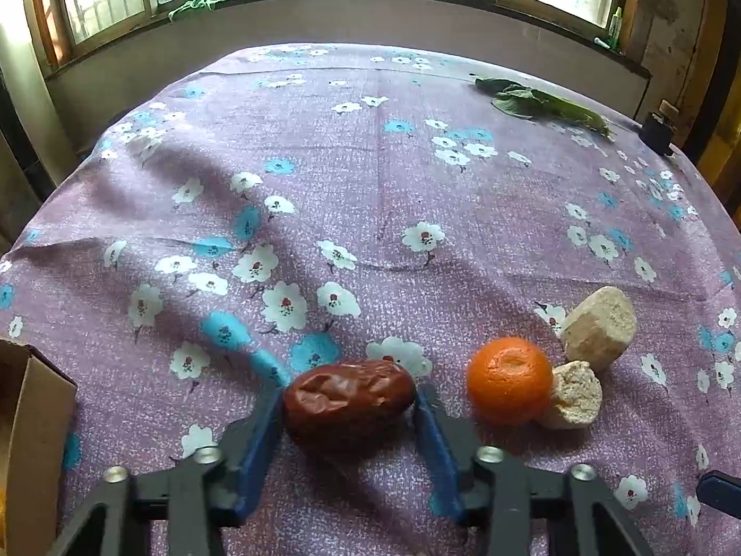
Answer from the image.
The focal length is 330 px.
Q1. Suppose the picture is reflected across a vertical line. Would the wrinkled red date then sit to the left or right of the orange tangerine near (x=509, y=379)?
A1. Right

Q2. Does nudging the orange tangerine near (x=509, y=379) toward the left edge of the picture mean closing in on the wrinkled red date sideways?
A2. Yes

